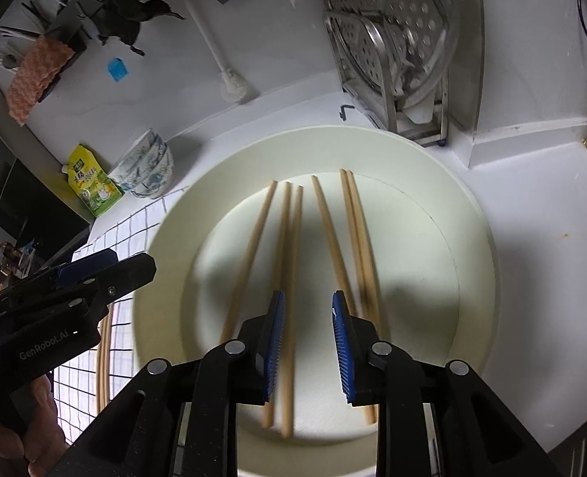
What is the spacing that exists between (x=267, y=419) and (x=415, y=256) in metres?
0.18

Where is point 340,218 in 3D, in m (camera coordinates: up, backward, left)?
(0.019, -0.235, -0.044)

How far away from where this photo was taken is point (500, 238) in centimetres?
18.8

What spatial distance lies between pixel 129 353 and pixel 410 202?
387 mm

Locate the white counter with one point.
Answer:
(554, 229)

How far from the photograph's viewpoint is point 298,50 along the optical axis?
35.2cm

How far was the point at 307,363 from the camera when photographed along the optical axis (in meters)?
0.18

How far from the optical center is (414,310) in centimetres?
17.1

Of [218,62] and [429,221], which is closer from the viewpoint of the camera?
[429,221]

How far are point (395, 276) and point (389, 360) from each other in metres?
0.13

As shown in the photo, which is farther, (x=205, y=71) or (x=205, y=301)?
(x=205, y=71)

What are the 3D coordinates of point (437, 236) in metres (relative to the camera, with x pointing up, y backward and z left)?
(0.002, -0.192, -0.123)

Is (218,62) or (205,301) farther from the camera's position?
(218,62)

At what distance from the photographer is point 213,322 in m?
0.23

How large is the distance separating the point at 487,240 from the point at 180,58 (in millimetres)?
494

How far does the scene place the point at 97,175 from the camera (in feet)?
1.50

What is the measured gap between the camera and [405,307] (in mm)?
175

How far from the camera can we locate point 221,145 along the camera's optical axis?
1.443 feet
